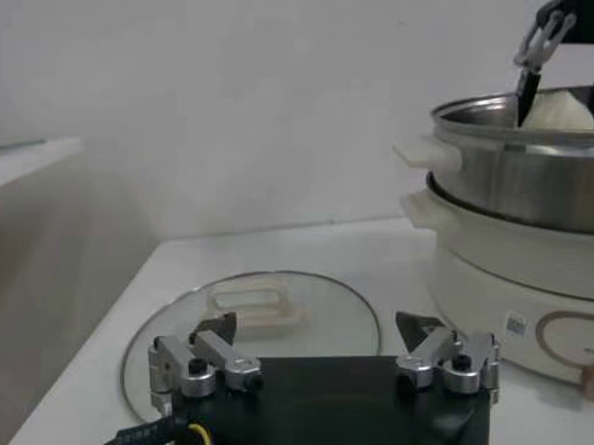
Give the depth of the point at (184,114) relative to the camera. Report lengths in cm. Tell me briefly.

Looking through the camera, the point at (184,114) is about 66 cm away.

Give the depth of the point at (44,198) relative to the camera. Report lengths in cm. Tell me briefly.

Looking through the camera, the point at (44,198) is about 70 cm away.

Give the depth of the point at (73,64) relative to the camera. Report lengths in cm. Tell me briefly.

Looking through the camera, the point at (73,64) is about 63 cm away.

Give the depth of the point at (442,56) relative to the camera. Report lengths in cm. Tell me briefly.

Looking through the camera, the point at (442,56) is about 63 cm away.

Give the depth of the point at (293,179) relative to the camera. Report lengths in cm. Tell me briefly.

Looking through the camera, the point at (293,179) is about 70 cm away.

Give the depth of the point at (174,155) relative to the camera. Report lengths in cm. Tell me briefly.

Looking through the camera, the point at (174,155) is about 68 cm away.

